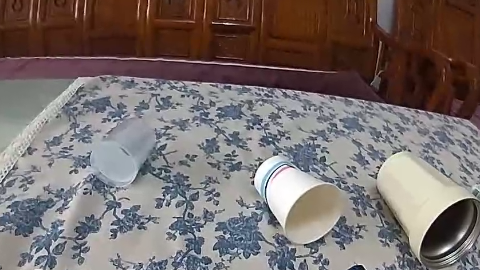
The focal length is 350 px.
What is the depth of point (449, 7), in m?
1.15
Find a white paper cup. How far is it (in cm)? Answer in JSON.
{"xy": [306, 206], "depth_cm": 33.0}
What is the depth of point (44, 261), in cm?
30.0
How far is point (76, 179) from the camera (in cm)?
41.6
